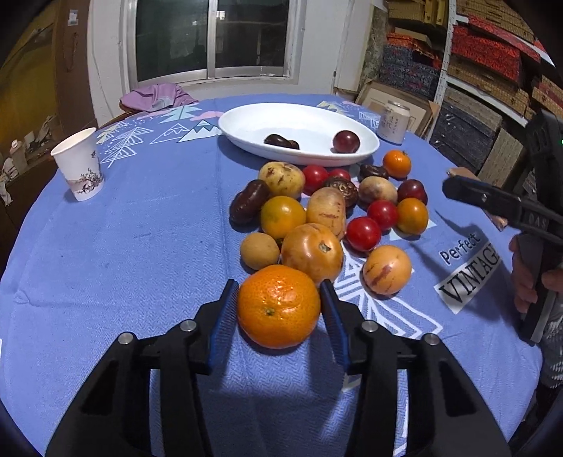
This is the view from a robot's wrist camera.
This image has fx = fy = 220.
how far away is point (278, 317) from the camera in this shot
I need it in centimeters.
9.7
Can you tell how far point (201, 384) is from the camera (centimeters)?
9.6
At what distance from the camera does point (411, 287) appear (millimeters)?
153
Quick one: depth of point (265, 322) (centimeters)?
9.7
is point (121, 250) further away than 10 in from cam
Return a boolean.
false
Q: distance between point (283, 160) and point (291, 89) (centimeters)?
136.5
